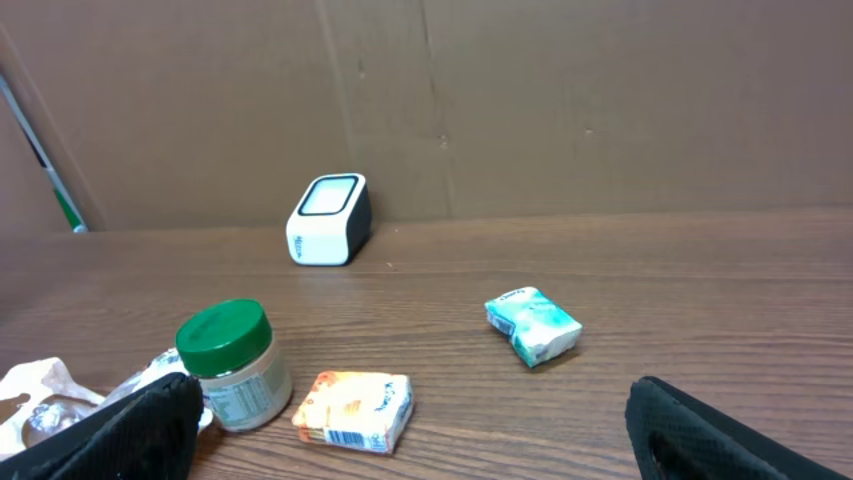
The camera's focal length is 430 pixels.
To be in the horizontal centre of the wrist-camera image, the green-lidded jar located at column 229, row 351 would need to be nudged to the right.
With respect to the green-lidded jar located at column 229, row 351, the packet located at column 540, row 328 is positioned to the right in the frame.
